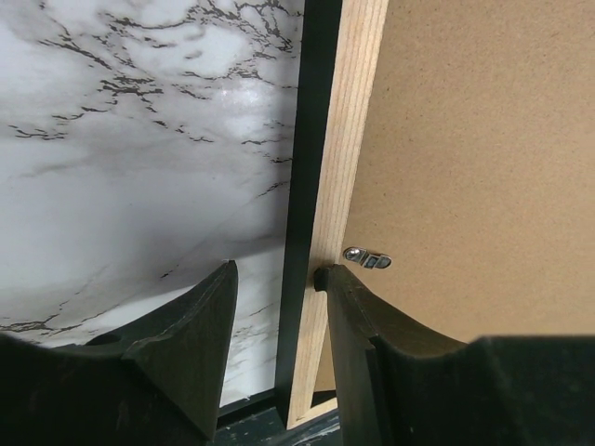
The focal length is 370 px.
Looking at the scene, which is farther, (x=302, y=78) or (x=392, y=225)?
(x=392, y=225)

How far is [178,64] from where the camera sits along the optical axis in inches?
3.96

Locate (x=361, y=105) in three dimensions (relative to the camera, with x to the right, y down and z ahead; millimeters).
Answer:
(20, -40, 120)

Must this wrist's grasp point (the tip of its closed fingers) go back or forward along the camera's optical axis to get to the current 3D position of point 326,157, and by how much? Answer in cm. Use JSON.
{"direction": "back", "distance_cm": 2.6}

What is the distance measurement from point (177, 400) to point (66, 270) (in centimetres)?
7.4

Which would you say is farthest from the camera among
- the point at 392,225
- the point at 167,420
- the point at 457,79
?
the point at 392,225

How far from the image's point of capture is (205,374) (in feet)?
0.32

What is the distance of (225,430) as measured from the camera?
0.24 metres

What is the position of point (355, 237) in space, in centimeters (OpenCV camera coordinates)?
(2.5, 0.5, 16.6)

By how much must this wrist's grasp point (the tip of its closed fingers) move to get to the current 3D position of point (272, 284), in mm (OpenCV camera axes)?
(-6, 8, 21)

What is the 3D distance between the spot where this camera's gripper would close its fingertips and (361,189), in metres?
0.05

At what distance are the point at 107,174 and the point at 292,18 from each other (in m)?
0.07

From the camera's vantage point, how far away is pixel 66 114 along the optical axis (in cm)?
9.5

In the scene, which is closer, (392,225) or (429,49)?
(429,49)

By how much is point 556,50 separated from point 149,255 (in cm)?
18.6

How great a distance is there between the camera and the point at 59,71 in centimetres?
8.9

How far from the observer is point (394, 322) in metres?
0.09

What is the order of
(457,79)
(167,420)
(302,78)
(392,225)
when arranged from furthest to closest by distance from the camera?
(392,225) → (457,79) → (302,78) → (167,420)

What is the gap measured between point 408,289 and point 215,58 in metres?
0.16

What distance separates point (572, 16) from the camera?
0.15 metres

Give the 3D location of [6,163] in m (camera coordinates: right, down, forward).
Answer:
(-0.078, -0.017, 0.096)

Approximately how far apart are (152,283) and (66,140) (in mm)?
61

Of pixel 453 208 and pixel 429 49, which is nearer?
pixel 429 49

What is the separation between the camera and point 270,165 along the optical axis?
133 millimetres

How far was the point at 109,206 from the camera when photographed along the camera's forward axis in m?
0.12

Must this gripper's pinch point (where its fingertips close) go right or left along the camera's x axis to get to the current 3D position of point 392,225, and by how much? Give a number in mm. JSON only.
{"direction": "right", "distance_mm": 50}
